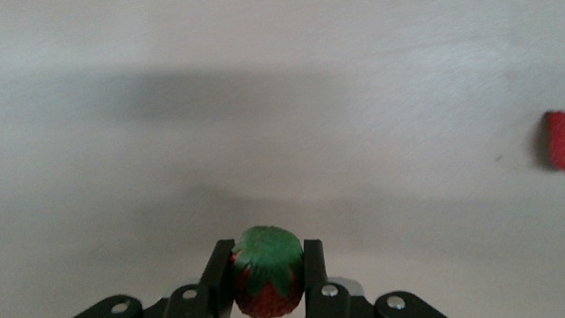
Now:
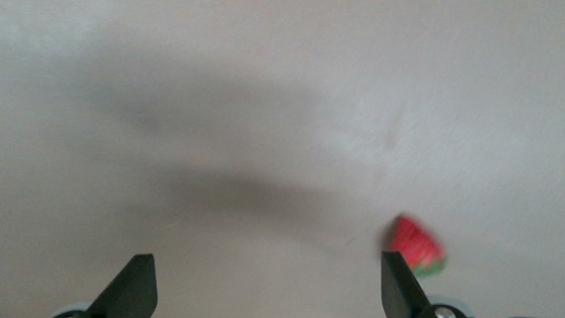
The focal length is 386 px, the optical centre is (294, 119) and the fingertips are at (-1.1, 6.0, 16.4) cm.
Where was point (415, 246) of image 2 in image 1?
out of view
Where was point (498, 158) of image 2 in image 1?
out of view
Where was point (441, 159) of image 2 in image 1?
out of view
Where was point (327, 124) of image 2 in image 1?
[434, 41]
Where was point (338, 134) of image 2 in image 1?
[450, 48]
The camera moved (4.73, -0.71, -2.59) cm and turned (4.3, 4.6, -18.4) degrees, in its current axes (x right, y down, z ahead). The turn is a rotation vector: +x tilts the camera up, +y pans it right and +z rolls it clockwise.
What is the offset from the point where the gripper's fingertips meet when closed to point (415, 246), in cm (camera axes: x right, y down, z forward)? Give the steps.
Match in image 1: out of view, so can't triangulate
Estimated depth ≈ 22.7 cm
Right of the camera = (x − centre x) × depth / focal length = (415 − 294) × 22.7 / 386 = 7.1 cm
Down from the camera = (y − centre y) × depth / focal length = (246 − 119) × 22.7 / 386 = 7.5 cm
From the fingertips = (right, down, depth) − fingertips = (7.1, 7.5, 22.7) − (-1.1, 6.0, 16.4) = (8.2, 1.5, 6.3) cm
Between the fingers? no
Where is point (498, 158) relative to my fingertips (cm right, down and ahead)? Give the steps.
Match in image 1: out of view, so can't triangulate
Estimated depth ≈ 24.7 cm
Right of the camera = (x − centre x) × depth / focal length = (498 − 294) × 24.7 / 386 = 13.1 cm
Down from the camera = (y − centre y) × depth / focal length = (158 − 119) × 24.7 / 386 = 2.5 cm
From the fingertips = (right, down, depth) − fingertips = (13.1, 2.5, 24.7) − (-1.1, 6.0, 16.4) = (14.2, -3.5, 8.3) cm
Between the fingers? no
